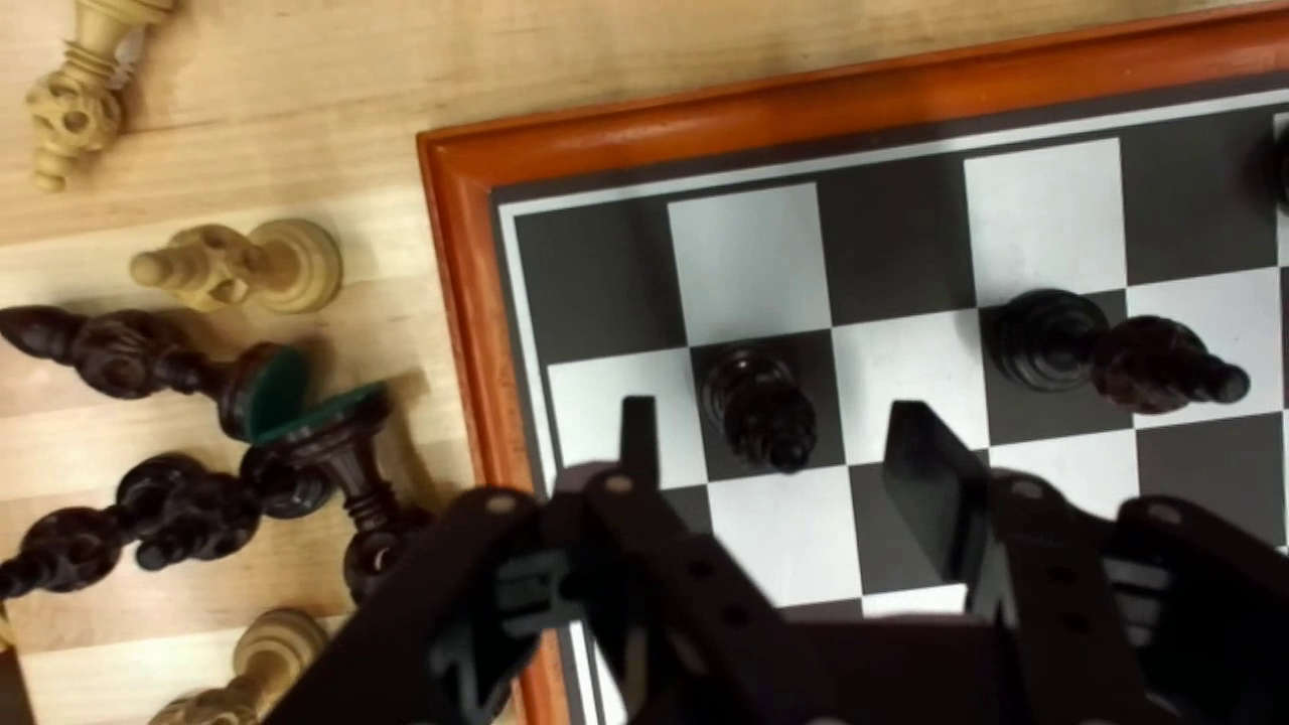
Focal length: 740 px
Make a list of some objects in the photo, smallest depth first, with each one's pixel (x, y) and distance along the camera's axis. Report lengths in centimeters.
1. dark brown chess piece: [750, 396], 17.8 cm
2. dark brown chess piece: [211, 517], 18.0 cm
3. dark brown chess piece: [69, 549], 18.4 cm
4. dark brown chess piece: [1042, 340], 18.6 cm
5. chessboard: [880, 264], 19.8 cm
6. dark brown chess piece: [334, 439], 19.8 cm
7. light wooden chess piece: [74, 110], 20.1 cm
8. dark brown chess piece: [127, 354], 20.4 cm
9. light wooden chess piece: [289, 266], 20.5 cm
10. dark brown chess piece: [284, 491], 21.7 cm
11. light wooden chess piece: [273, 653], 22.5 cm

